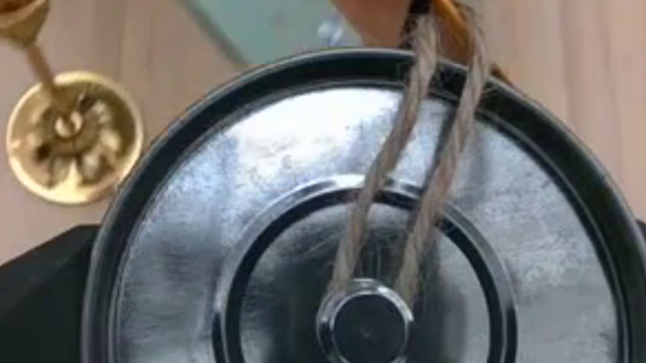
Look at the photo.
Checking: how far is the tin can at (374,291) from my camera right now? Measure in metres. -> 0.094 metres
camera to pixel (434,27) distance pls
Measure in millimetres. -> 109 millimetres
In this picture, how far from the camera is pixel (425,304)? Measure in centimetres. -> 9.9 centimetres
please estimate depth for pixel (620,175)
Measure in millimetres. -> 424 millimetres
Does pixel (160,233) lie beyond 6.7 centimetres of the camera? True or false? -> True
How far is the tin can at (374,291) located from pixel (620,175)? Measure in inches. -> 14.5 inches
